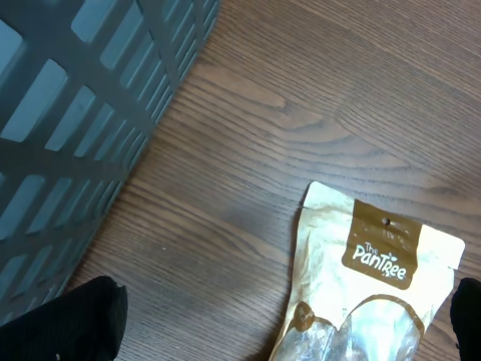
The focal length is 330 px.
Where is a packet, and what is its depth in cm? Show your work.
Position in the image: (378, 261)
Edge pixels: (293, 270), (436, 310)
Span in the image = √((436 - 293)² + (310 - 270)²) = 148 px
Actual span ≈ 13.5 cm
Distance = focal length · actual span / span in the image = 330 · 13.5 / 148 = 30.1 cm
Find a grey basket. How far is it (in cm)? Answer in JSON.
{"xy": [72, 65], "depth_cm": 11.2}
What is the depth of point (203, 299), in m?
0.278
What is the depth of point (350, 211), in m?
0.286
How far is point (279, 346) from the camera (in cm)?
26.3
